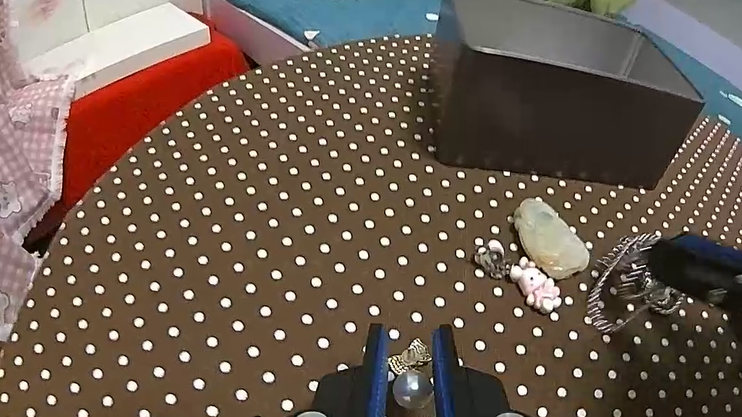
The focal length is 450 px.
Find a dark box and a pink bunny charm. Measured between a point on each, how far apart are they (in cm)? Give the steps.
Dark box: pixel (547, 89), depth ~ 19.6 cm
Pink bunny charm: pixel (543, 295), depth ~ 17.9 cm
Gap across the image ~ 9.4 cm
Depth gap = 19.6 - 17.9 = 1.7 cm
Straight-line distance = sqrt(gap across the image**2 + depth gap**2) = sqrt(9.4**2 + 1.7**2) = 9.6 cm
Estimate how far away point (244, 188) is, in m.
0.201
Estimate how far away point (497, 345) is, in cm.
16.6
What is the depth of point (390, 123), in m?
0.249
